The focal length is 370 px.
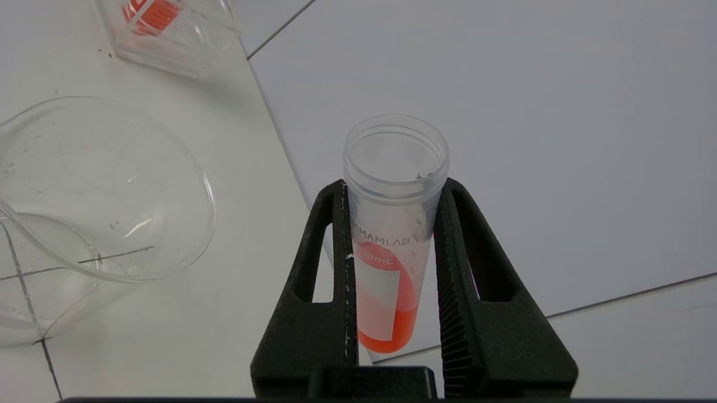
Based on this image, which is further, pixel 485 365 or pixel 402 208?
pixel 402 208

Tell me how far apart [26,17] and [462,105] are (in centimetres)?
33.8

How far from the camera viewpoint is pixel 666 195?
27.9 cm

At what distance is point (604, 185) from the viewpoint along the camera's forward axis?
0.297 metres

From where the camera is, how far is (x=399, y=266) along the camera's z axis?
0.407ft

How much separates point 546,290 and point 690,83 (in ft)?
0.629

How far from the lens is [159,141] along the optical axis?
0.172m

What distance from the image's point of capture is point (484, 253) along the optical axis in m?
0.098

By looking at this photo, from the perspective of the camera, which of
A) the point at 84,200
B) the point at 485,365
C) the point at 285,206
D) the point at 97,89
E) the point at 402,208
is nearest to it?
the point at 485,365

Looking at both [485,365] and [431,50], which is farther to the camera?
[431,50]

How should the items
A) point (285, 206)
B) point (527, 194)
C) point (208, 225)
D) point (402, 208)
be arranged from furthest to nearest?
point (285, 206) → point (527, 194) → point (208, 225) → point (402, 208)

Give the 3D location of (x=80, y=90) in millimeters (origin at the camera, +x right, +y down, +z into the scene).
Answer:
(-198, -81, 254)

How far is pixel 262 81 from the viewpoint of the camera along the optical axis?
0.449 metres

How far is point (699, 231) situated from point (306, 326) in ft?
1.084

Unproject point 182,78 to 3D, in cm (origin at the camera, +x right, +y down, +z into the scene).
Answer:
(-17.1, -12.3, 34.8)

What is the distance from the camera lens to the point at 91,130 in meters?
0.155

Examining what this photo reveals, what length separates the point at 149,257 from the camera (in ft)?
0.809

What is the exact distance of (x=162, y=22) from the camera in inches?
11.47

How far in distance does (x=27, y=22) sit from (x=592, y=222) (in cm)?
44.4

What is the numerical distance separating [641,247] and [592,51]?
0.163 meters

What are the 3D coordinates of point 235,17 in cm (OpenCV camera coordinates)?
(-15.8, -23.8, 45.6)

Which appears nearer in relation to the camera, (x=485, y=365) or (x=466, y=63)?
(x=485, y=365)

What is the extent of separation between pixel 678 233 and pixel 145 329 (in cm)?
38.5
